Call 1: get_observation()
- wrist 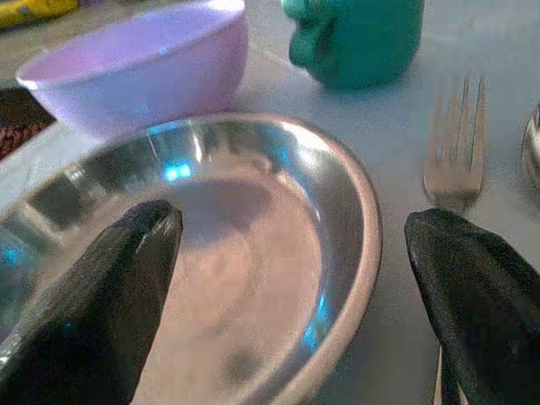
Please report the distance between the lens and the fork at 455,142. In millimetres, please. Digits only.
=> 163
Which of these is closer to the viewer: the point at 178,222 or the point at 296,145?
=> point at 178,222
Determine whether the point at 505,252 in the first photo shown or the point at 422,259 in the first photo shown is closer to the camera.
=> point at 505,252 in the first photo shown
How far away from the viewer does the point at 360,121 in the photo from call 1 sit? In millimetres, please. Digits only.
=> 199
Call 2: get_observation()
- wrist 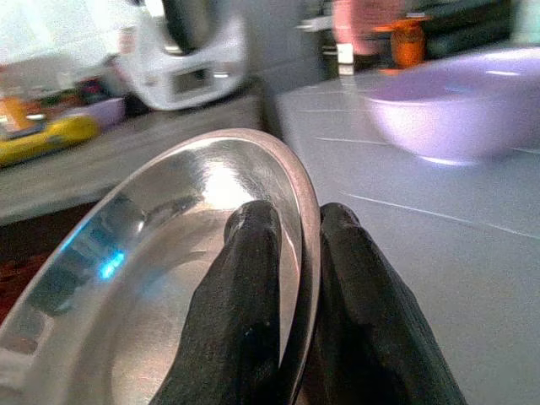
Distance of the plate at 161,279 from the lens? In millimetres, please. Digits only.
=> 180
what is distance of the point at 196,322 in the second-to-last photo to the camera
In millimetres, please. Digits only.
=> 134
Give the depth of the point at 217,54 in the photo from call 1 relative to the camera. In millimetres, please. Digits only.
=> 177
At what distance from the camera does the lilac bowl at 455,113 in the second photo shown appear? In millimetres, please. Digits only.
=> 213
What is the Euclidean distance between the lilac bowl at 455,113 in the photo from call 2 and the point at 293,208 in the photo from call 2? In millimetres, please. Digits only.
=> 164
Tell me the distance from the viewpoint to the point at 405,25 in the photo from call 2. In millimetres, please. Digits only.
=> 604
